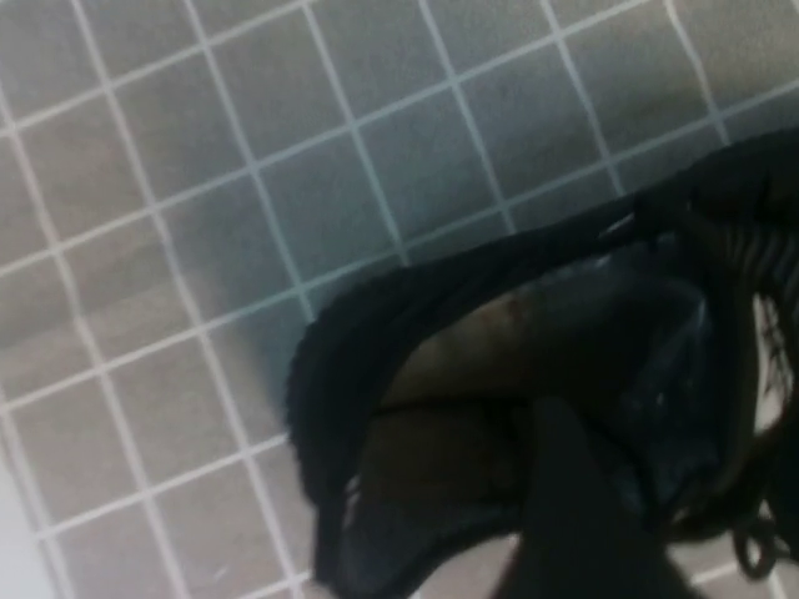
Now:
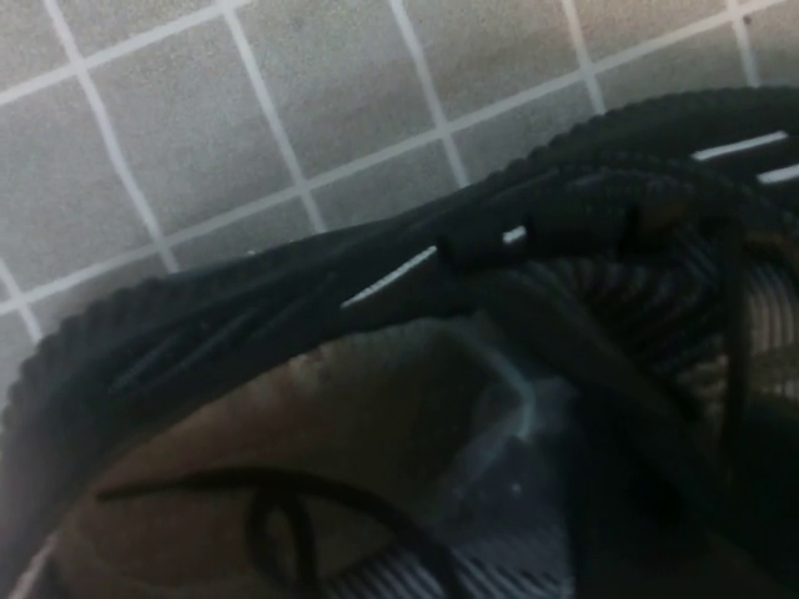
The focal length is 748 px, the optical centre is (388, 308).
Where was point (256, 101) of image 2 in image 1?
[472, 145]
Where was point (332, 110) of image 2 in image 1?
[526, 150]
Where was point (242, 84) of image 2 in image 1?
[462, 134]
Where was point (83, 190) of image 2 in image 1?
[350, 210]
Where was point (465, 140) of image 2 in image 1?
[624, 168]
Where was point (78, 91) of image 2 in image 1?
[350, 142]
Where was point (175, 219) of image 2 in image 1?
[411, 229]
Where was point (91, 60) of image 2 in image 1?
[361, 120]
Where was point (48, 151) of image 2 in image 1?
[328, 183]
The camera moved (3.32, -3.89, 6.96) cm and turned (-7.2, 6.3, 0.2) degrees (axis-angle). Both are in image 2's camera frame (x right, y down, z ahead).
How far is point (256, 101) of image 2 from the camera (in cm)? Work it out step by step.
Match in image 1: (472, 145)
Lens distortion: small
With the camera's turn undone = (472, 145) rotated by (7.2, -6.3, -0.2) degrees = (390, 44)
Parallax in x = 390 - 256 = 134 px
Pixels from centre = 390 - 388 = 2 px
Depth = (focal length × move right - pixels from centre × move ahead) / parallax = (748 × 3.32 - 2 × 6.96) / 134 = (2483.36 - 13.92) / 134 = 2469.44 / 134 = 18.4 cm
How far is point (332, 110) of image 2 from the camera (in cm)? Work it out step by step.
Match in image 1: (526, 150)
Lens distortion: small
With the camera's turn undone = (526, 150) rotated by (7.2, -6.3, -0.2) degrees = (445, 51)
Parallax in x = 445 - 332 = 113 px
Pixels from centre = 445 - 388 = 57 px
Depth = (focal length × move right - pixels from centre × move ahead) / parallax = (748 × 3.32 - 57 × 6.96) / 113 = (2483.36 - 396.72) / 113 = 2086.64 / 113 = 18.5 cm
